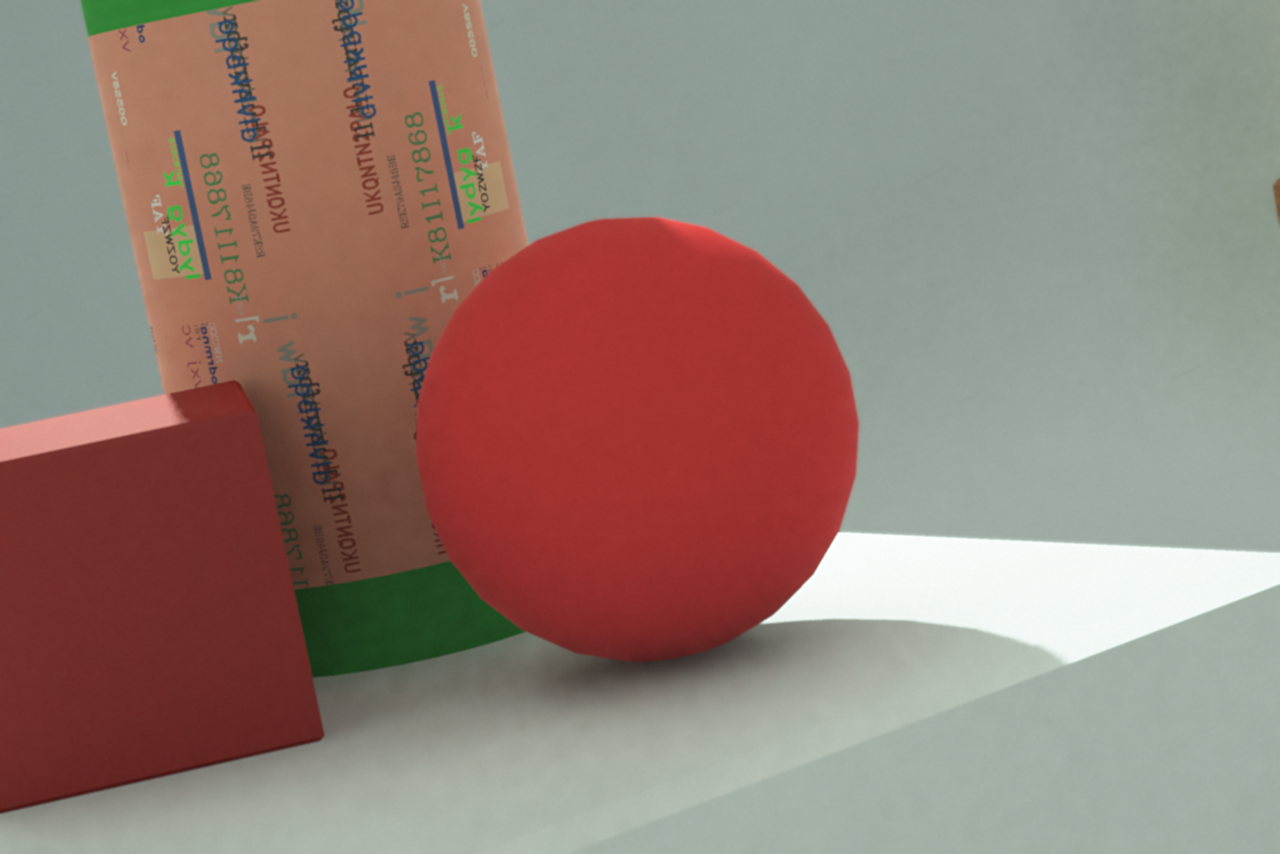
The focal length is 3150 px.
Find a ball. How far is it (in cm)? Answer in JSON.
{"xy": [637, 439], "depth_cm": 44.0}
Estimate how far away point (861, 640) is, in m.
0.462
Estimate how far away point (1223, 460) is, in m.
4.046
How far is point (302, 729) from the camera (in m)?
0.464
